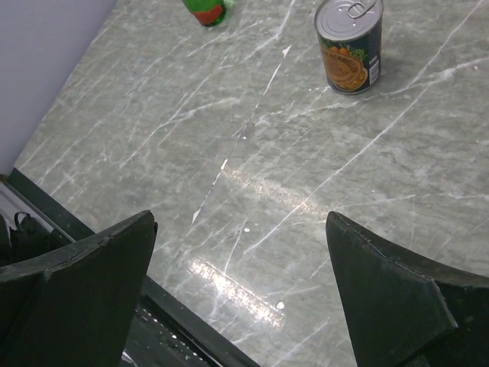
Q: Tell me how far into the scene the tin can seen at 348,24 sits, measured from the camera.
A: 33.2 centimeters
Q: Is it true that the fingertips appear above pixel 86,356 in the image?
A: Yes
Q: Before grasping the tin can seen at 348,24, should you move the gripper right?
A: Yes
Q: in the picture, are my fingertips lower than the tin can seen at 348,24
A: Yes
